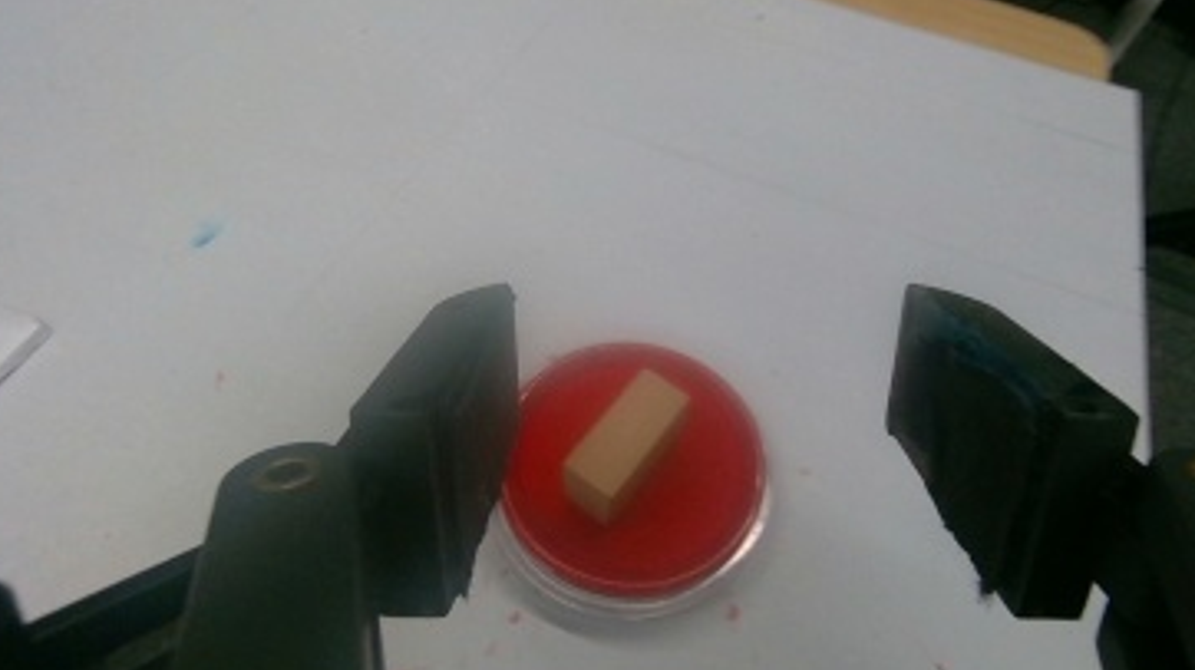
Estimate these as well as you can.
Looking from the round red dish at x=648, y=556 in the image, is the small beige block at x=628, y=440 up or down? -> up
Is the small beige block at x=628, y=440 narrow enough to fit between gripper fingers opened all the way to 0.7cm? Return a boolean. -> false
